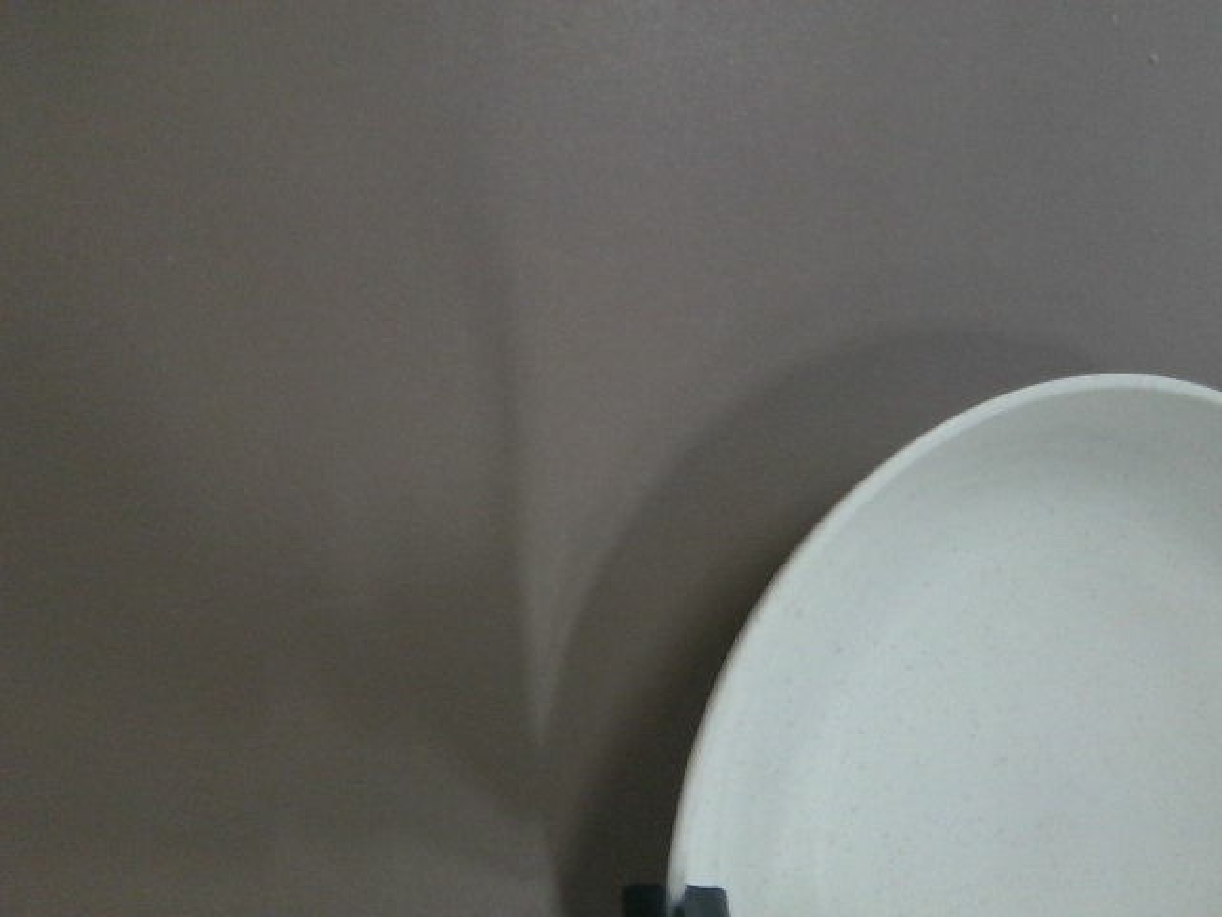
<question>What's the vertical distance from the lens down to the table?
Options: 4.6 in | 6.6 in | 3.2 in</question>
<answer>6.6 in</answer>
